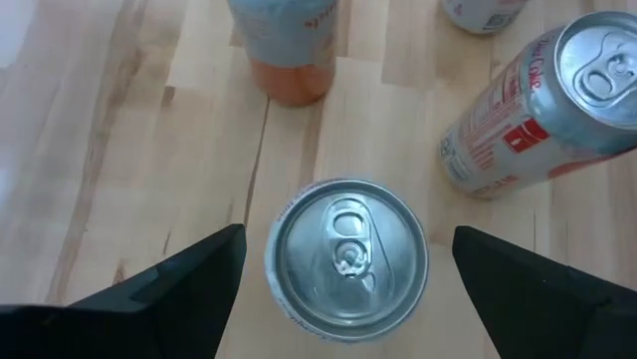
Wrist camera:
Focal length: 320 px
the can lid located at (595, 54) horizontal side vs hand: Right
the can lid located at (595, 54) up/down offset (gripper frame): Up by 60 millimeters
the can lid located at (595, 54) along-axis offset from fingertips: 44 millimeters
